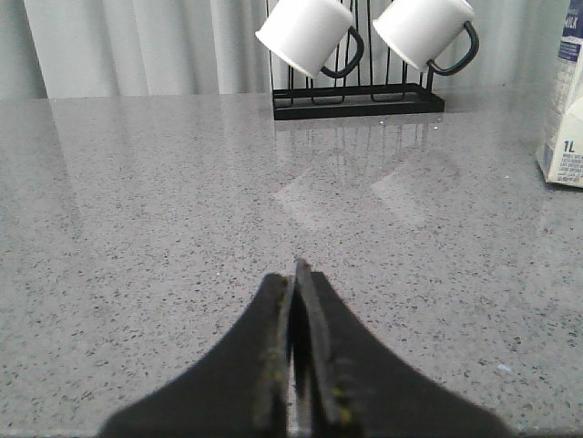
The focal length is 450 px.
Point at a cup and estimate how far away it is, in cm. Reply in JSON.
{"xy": [417, 27], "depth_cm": 51.8}
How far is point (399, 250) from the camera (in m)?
0.28
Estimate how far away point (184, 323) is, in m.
0.23
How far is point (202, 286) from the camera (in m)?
0.26
